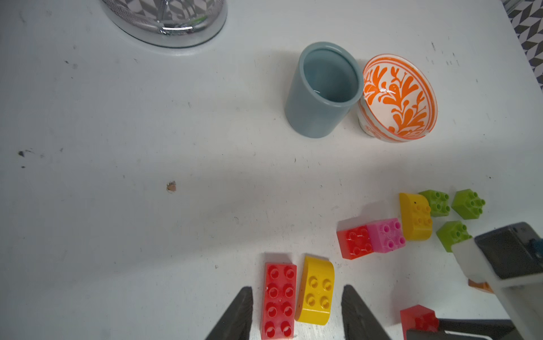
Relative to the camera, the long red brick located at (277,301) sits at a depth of 19.4 centimetres.
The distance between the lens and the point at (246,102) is 25.6 centimetres.
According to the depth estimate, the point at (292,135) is 26.1 centimetres from the camera.
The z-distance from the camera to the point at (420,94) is 27.0 centimetres.
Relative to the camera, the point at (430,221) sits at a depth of 26.0 centimetres.
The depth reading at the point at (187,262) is 19.7 centimetres.
